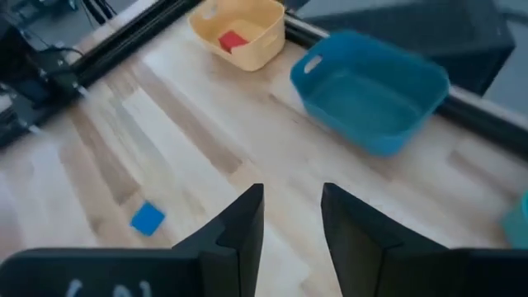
- If one arm comes in from the left edge of the photo and another from the right, which arm is nearer to the blue block @ (147, 219), right or left?
- left
- Looking at a see-through print of this image from behind, is the blue block @ (147, 219) to the right or left of the red block @ (229, 40)?
- right
- Which direction in the picture, left or right, would the red block @ (229, 40) travel if it were pushed directly toward the gripper?
- right
